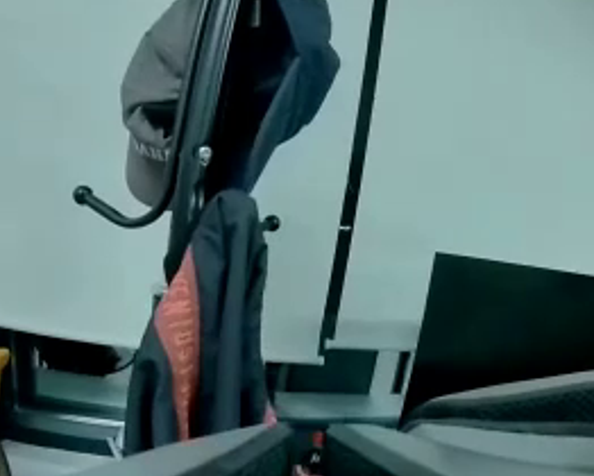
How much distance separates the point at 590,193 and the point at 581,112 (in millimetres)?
274

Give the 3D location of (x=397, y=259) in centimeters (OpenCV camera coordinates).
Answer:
(23.5, 4.9, 77.4)

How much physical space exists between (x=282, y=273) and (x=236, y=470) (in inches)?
25.57

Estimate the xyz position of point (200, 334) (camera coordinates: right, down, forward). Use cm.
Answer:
(-5.2, 5.2, 17.6)

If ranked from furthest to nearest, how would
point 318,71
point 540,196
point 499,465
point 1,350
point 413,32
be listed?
point 540,196 > point 413,32 > point 1,350 > point 318,71 > point 499,465

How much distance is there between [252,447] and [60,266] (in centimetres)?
70.7

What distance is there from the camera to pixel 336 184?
739 mm

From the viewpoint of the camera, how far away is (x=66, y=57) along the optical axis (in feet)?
1.95

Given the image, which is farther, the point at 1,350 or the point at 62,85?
the point at 62,85

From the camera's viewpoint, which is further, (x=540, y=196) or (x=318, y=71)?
(x=540, y=196)

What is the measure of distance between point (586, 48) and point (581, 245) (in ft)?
2.33

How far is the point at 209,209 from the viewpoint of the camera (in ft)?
0.61

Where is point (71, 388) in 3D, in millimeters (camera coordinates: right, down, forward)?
(-758, 493, 966)

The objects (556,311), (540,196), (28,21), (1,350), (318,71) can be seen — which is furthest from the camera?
(540,196)

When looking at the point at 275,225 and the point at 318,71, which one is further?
the point at 275,225

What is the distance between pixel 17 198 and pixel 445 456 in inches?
31.88

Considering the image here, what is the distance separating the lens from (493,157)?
817mm

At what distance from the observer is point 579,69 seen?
0.90 metres

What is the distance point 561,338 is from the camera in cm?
37.0

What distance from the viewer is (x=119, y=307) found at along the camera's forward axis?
646 mm

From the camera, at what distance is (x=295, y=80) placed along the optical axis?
28.2 cm

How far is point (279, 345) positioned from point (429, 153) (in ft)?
1.87

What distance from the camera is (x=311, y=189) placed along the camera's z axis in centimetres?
72.7
